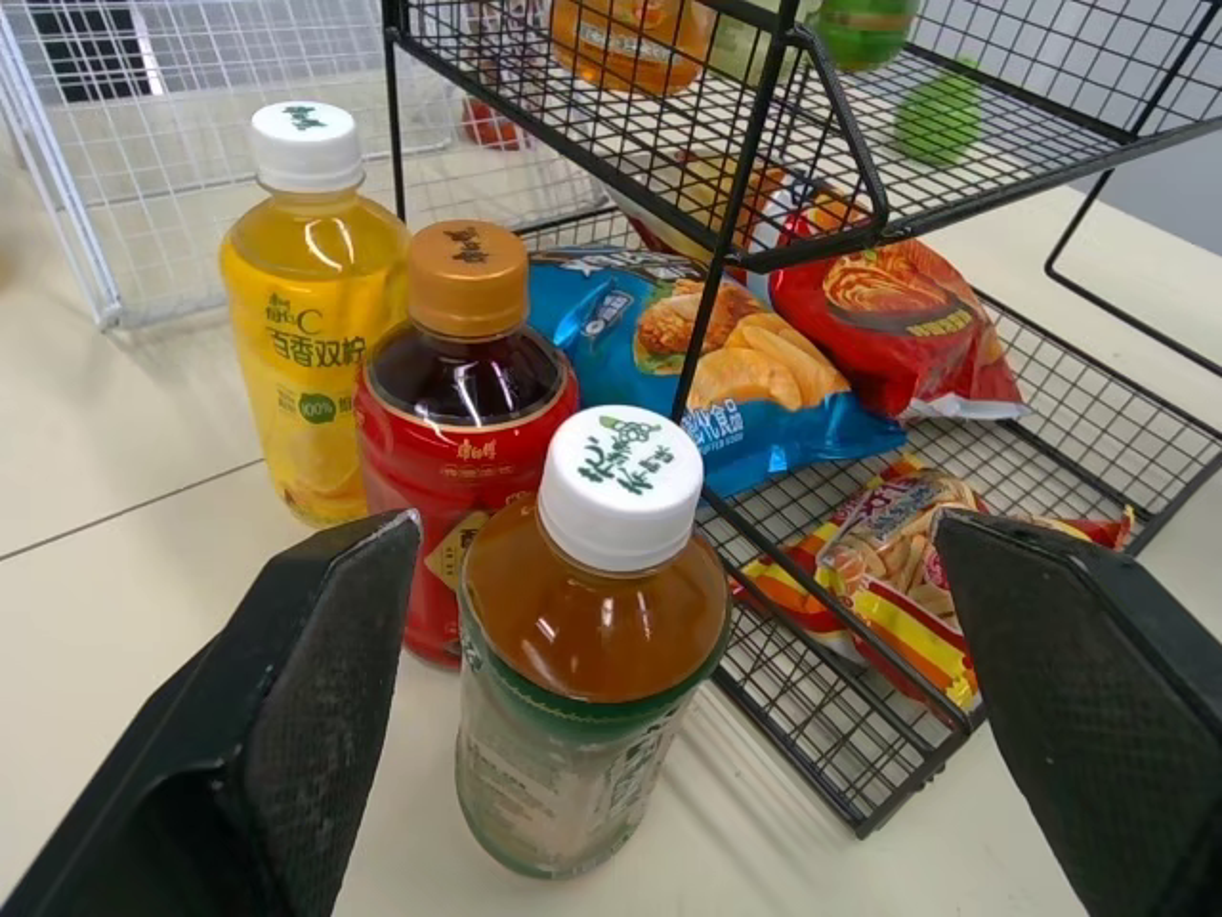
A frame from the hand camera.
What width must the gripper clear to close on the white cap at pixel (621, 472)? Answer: 29 millimeters
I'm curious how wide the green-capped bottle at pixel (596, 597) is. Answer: 57 millimeters
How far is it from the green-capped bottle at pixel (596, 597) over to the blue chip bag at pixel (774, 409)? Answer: 155 millimeters
